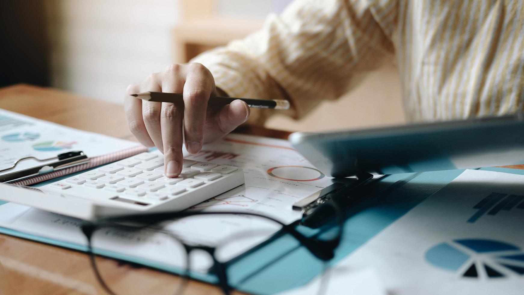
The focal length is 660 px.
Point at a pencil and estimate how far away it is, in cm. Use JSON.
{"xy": [213, 100], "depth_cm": 60.7}
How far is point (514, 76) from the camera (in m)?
0.72
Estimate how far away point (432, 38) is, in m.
0.77
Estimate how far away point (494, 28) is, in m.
0.72
